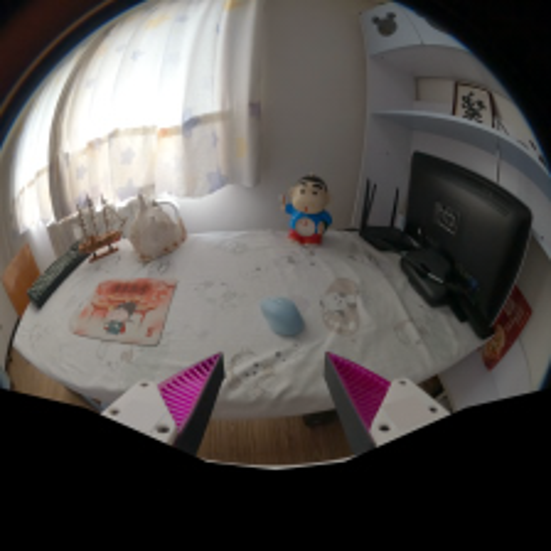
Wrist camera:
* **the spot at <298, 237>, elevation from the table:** 0.8 inches
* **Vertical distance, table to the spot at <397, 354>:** 0.0 inches
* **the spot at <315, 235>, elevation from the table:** 1.5 inches
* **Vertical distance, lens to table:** 12.7 inches
